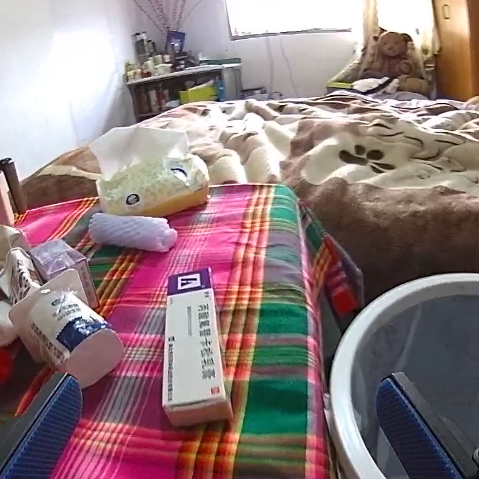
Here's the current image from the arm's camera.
In a top-to-bottom list of what's in the photo, would the tissue pack be placed after the paper cup?
Answer: no
If a background remover erased everything farther away than the nearer of the tissue pack and the paper cup, would the tissue pack survive?
Answer: no
Which way, right or left in the image, would the tissue pack be shoved if the paper cup were pushed straight into it?
Answer: right
Sweeping across the image from its right edge, which of the paper cup or the tissue pack would the gripper draw level with first?
Answer: the tissue pack
